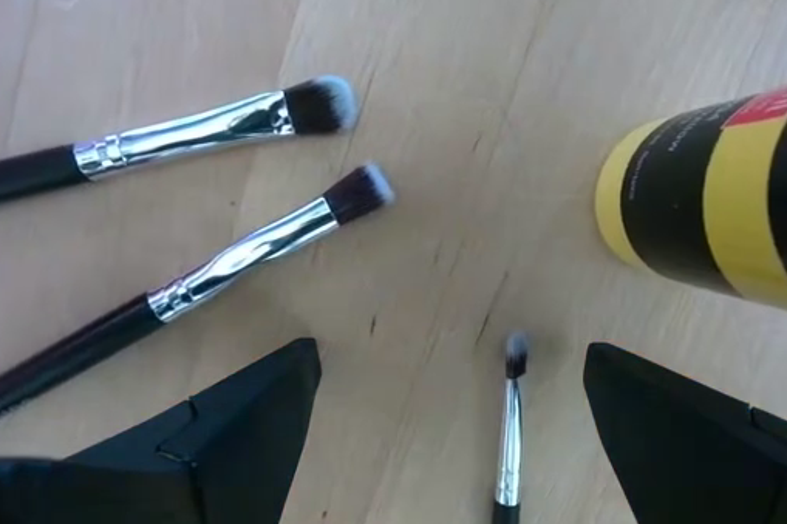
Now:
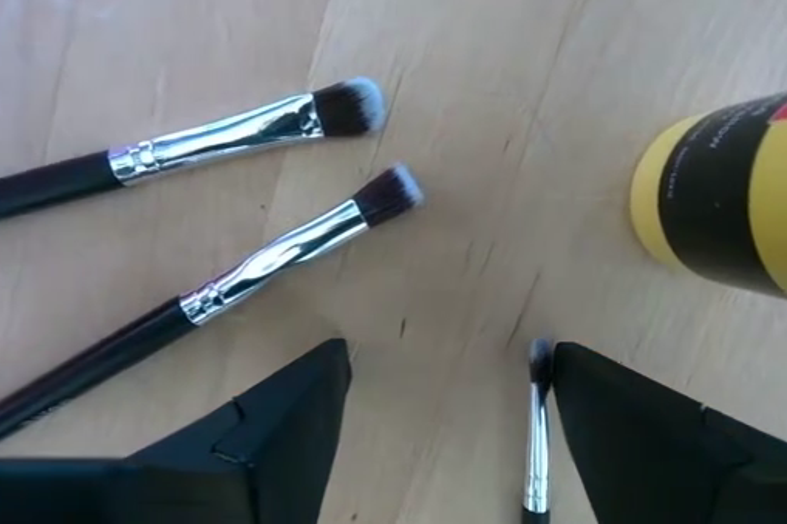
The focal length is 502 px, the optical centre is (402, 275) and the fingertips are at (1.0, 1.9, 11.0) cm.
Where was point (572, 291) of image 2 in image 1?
[540, 288]
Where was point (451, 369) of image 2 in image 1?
[423, 365]
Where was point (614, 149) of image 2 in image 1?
[581, 149]
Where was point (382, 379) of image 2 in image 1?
[353, 376]
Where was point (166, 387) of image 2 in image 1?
[132, 384]
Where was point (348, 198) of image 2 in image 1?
[319, 196]
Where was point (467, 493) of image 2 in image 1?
[439, 488]
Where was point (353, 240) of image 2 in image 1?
[323, 237]
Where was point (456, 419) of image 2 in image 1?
[427, 414]
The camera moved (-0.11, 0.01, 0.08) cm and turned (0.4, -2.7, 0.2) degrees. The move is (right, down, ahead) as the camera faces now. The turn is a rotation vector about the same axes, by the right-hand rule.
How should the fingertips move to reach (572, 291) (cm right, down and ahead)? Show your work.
In image 1: (540, 288)
Lens distortion: small
Corrected for the turn = (540, 288) rotated by (-0.4, 2.7, -0.2) degrees = (566, 291)
Disparity in x = 566 − 572 = -6 px, too small to triangulate
Depth ≈ 9.6 cm
Right of the camera = (x − centre x) × depth / focal length = (572 − 402) × 9.6 / 502 = 3.3 cm
Down from the camera = (y − centre y) × depth / focal length = (291 − 275) × 9.6 / 502 = 0.3 cm
From the fingertips = (right, down, depth) − fingertips = (3.3, 0.3, 9.6) − (1.0, 1.9, 11.0) = (2.3, -1.6, -1.4) cm
Between the fingers? no
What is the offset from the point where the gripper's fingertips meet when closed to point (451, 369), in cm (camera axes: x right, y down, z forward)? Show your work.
In image 1: (423, 365)
Lens distortion: small
Corrected for the turn = (423, 365) rotated by (-0.4, 2.7, -0.2) degrees = (447, 369)
Disparity in x = 447 − 451 = -4 px, too small to triangulate
Depth ≈ 9.8 cm
Right of the camera = (x − centre x) × depth / focal length = (451 − 402) × 9.8 / 502 = 1.0 cm
Down from the camera = (y − centre y) × depth / focal length = (369 − 275) × 9.8 / 502 = 1.8 cm
From the fingertips = (right, down, depth) − fingertips = (1.0, 1.8, 9.8) − (1.0, 1.9, 11.0) = (0.0, -0.1, -1.2) cm
Between the fingers? yes
